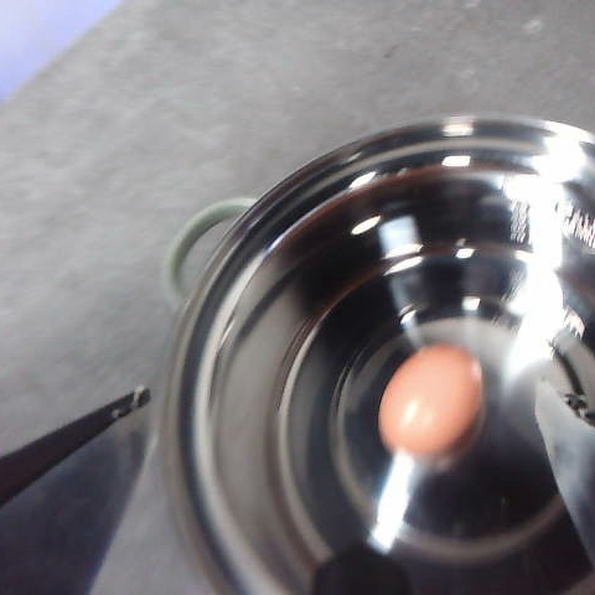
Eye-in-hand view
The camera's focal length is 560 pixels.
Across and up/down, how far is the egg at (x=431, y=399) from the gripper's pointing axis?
Shift 3.7 cm to the right and 6.4 cm down.
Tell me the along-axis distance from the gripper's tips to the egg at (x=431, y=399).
It's 10.5 cm.
